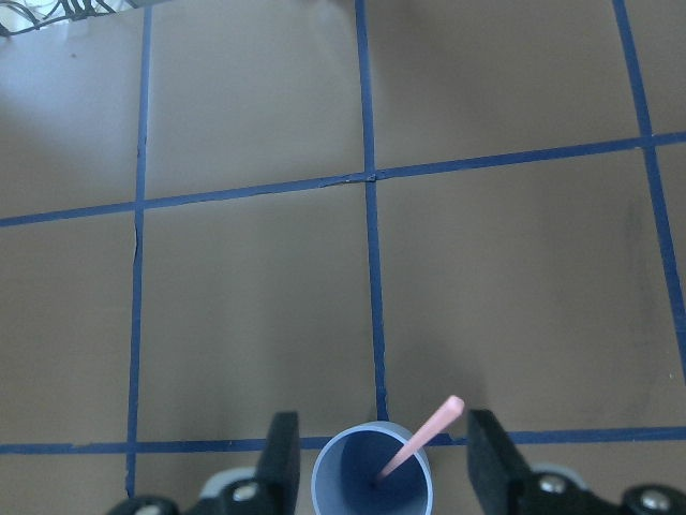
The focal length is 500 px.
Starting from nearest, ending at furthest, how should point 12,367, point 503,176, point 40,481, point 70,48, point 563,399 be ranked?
point 563,399, point 503,176, point 40,481, point 12,367, point 70,48

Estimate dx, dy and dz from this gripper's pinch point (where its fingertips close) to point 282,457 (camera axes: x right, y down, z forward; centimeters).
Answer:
(-2.8, -0.7, -3.4)

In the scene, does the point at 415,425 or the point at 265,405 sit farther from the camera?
the point at 265,405

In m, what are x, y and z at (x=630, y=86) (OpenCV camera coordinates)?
(0.252, -0.151, 0.439)

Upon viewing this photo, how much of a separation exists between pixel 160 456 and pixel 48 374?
150mm

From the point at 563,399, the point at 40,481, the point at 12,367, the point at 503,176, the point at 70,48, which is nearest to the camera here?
the point at 563,399

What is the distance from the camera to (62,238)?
0.53 metres

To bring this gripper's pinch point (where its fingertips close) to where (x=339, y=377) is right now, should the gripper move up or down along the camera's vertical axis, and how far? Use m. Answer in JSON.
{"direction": "down", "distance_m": 0.048}

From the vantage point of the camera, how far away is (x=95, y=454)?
47.4 centimetres

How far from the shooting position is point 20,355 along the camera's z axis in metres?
0.51

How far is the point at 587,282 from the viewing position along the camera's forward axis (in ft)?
1.36

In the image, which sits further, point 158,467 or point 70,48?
point 70,48

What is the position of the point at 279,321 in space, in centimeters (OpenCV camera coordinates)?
(-6.1, 5.9, 46.3)

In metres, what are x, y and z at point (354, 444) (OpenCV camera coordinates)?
(0.007, 0.147, 0.392)

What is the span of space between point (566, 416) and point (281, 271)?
0.897 feet

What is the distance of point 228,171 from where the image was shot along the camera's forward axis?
50.5 centimetres

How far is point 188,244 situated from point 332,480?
0.27m

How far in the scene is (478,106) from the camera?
46.4cm

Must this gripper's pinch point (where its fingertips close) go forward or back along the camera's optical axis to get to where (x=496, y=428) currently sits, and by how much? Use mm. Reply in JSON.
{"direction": "back", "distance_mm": 22}

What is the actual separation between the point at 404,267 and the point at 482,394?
0.13 metres

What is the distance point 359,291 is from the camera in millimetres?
453

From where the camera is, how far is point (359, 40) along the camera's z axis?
50.4 centimetres

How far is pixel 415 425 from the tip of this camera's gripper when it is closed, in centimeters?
27.7

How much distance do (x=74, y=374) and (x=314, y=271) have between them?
0.26m

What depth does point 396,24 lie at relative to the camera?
0.50m

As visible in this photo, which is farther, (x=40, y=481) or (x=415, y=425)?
(x=40, y=481)

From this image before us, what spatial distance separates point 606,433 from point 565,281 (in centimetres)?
12.3
